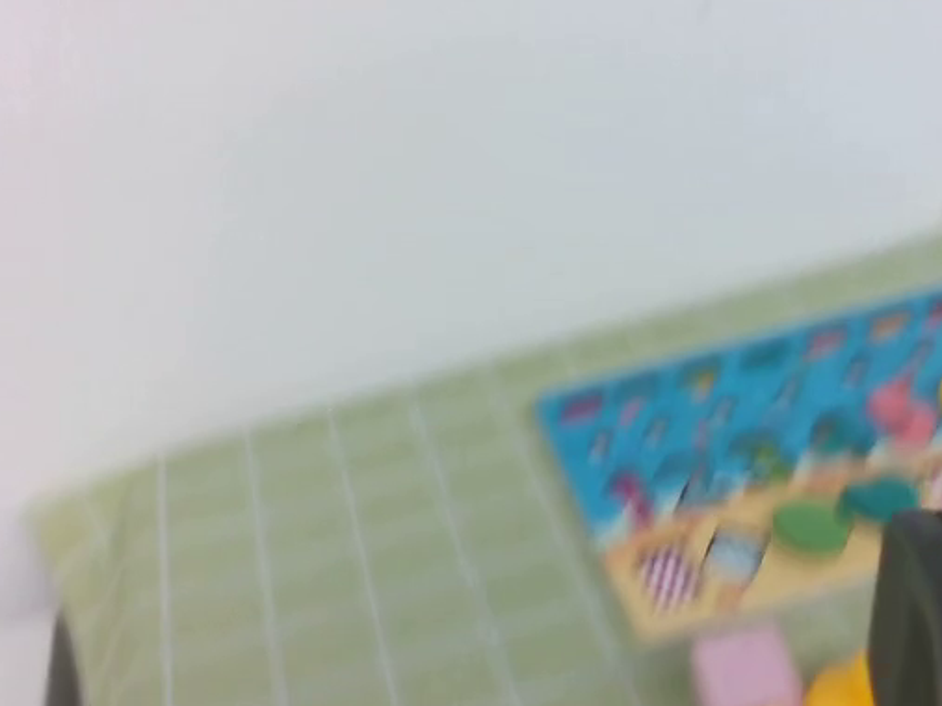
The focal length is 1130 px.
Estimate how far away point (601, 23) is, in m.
0.599
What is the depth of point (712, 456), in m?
0.576
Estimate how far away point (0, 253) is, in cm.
57.1
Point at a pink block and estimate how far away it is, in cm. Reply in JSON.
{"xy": [744, 671], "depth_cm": 44.1}
